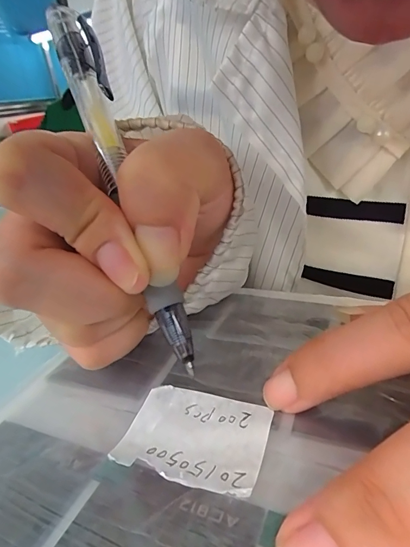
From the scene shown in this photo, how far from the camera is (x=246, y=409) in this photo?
0.375 ft

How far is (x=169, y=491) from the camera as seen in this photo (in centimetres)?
9.4

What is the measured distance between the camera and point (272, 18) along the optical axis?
0.502ft

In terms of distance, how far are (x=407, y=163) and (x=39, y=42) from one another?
2.865 meters

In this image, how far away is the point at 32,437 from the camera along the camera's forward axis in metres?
0.115

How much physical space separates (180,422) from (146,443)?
0.011 meters

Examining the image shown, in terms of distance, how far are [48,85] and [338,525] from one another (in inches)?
115.91

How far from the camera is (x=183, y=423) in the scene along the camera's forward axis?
11.3 cm

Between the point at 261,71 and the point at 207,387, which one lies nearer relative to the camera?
the point at 207,387

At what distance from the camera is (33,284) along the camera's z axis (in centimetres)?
10.0

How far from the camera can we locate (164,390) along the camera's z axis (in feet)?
0.407

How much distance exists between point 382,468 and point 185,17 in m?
0.207

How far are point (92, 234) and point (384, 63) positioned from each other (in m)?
0.139

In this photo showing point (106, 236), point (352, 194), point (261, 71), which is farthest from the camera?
point (352, 194)

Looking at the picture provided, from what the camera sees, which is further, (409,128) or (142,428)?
(409,128)

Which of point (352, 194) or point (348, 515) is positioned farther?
point (352, 194)

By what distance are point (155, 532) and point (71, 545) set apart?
0.062 ft

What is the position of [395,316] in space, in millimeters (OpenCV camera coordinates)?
(48, 11, 97)

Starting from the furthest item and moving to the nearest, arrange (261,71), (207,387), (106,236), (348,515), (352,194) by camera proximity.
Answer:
(352,194)
(261,71)
(207,387)
(106,236)
(348,515)

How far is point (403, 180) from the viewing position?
0.177 metres

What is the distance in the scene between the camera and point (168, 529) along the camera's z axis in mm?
85

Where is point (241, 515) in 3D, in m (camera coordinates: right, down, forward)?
(0.008, 0.055, 0.087)

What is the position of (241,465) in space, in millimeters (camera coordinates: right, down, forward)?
(9, 50, 99)
